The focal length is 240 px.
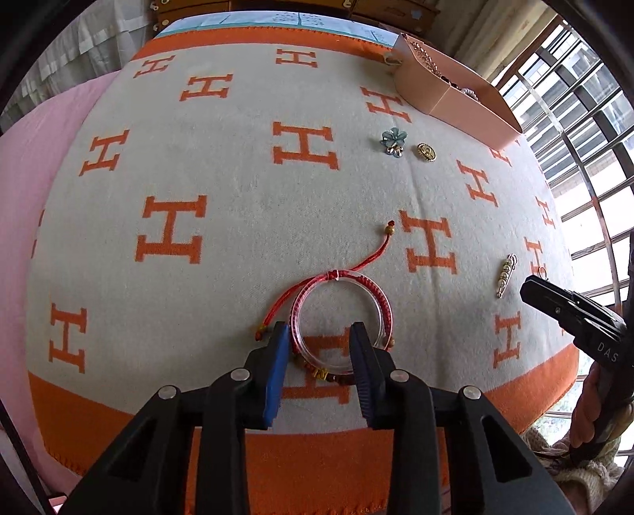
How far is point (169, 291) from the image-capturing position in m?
0.121

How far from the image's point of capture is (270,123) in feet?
0.529

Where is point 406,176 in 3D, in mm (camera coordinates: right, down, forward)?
(71, -72, 172)

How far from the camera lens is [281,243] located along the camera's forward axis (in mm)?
140

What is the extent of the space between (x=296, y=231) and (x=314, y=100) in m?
0.130

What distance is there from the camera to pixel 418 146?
0.181m

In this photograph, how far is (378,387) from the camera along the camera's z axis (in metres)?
0.070

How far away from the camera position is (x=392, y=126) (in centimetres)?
18.6

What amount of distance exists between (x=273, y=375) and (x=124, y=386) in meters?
0.109

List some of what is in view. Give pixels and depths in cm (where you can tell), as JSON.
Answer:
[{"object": "red cord bracelet", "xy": [380, 300]}, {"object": "orange-and-cream blanket", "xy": [237, 178], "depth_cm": 14.5}]

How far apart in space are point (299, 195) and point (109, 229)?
5.26 inches

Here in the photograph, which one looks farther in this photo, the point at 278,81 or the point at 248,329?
the point at 278,81

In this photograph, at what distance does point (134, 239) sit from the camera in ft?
0.401

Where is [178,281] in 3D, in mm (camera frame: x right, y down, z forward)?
(-78, 7, 123)

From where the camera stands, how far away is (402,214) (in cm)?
16.2

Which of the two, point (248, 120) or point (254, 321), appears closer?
point (254, 321)

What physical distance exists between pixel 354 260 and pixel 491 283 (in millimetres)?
127

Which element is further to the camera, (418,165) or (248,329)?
(418,165)
